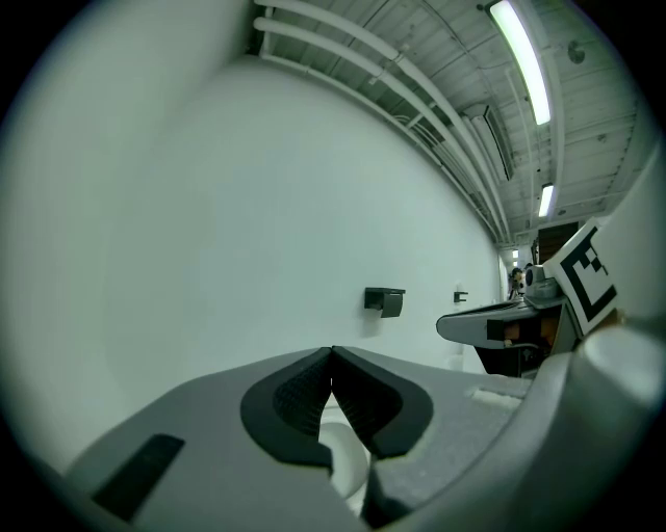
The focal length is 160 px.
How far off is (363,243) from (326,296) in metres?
0.315

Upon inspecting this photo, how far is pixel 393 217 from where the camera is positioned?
34.77 inches

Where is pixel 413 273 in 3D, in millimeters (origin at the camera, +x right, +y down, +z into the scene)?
(505, 48, 914)

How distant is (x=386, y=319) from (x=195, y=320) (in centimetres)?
81.8

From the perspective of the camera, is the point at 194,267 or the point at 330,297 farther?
the point at 330,297

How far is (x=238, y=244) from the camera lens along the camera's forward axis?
0.482m

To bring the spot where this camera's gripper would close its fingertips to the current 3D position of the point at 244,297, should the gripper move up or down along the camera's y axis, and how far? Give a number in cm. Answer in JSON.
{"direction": "down", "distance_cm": 5.1}

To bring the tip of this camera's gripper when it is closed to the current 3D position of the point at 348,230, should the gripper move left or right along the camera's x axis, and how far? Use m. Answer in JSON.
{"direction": "right", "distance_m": 0.063}

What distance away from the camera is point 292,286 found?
1.839ft

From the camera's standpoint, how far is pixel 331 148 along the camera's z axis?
71.7 cm

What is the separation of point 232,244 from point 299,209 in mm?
284

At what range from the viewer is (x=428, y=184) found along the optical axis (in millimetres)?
1216

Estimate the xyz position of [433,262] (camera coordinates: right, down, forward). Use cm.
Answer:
(75.1, -2.8, 105.2)

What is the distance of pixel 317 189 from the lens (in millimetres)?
650

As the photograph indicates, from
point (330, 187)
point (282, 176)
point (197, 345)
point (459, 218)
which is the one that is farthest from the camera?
point (459, 218)

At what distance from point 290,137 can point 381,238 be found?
680 mm

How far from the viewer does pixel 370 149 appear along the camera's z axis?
2.879 feet

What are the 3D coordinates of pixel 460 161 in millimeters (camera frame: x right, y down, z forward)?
(1587, -1302, 1410)

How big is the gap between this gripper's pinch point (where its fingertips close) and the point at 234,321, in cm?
49.0

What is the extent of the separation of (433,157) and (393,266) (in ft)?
4.897

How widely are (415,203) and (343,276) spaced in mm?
851

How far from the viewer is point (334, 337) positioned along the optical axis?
2.038 ft

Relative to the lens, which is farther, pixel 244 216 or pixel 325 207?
pixel 325 207

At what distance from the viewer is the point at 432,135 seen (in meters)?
1.193

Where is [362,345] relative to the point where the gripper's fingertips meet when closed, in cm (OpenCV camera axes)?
(13.3, 32.0, 57.3)

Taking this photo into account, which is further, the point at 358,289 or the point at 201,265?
the point at 358,289

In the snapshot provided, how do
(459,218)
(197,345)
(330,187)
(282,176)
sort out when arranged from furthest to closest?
(459,218)
(330,187)
(282,176)
(197,345)
